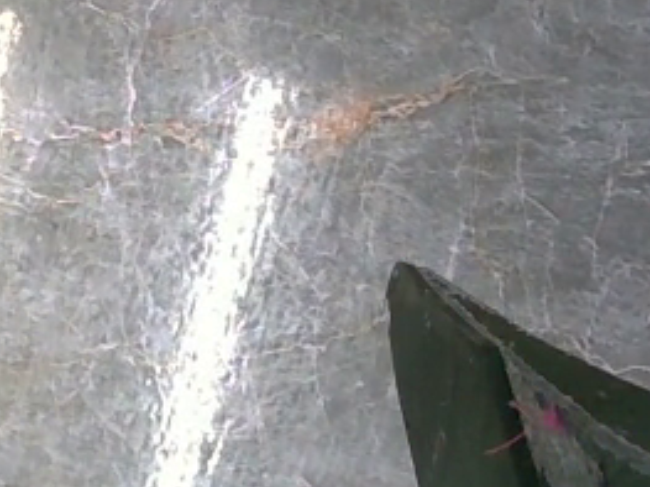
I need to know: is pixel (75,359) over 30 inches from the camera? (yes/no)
no

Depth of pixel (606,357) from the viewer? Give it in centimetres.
The z-distance from the camera to pixel (606,357) is 22.8 centimetres.

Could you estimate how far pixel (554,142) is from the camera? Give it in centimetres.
The estimated depth of pixel (554,142) from the camera is 22.6 centimetres.

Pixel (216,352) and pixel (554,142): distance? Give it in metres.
The direct distance between pixel (216,352) and pixel (554,142) works out to 0.103 metres.

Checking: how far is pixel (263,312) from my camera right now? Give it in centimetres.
The range from the camera to pixel (263,312) is 25.6 centimetres.

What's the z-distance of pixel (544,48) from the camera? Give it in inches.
In this image, the depth of pixel (544,48) is roughly 8.8 inches.

